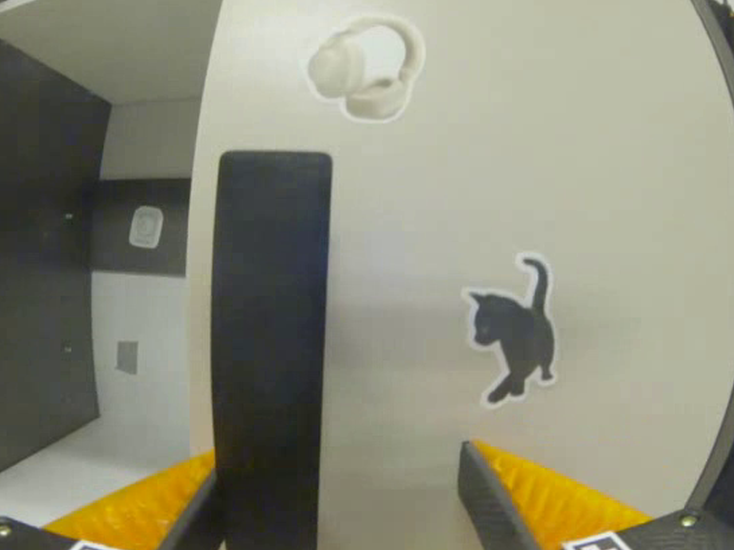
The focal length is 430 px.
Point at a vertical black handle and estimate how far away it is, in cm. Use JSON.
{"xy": [270, 187], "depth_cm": 11.2}
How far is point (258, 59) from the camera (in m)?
0.14
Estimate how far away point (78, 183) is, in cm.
42.1
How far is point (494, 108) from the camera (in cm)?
13.7
